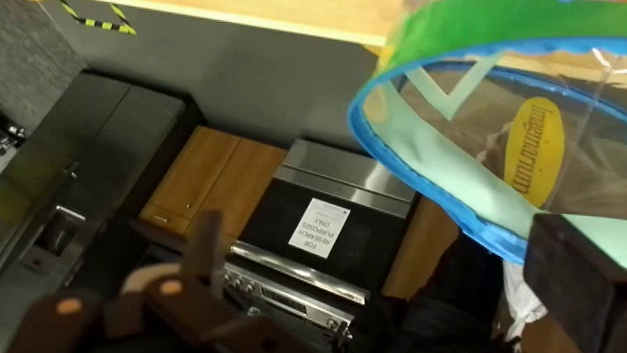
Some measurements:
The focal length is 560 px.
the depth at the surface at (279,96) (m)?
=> around 2.622 m
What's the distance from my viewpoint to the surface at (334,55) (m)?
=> around 2.179 m
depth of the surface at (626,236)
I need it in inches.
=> around 16.1 in
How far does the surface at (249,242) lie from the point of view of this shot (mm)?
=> around 2538 mm
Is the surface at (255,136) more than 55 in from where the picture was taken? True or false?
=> true
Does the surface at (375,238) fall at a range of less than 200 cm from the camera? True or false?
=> false
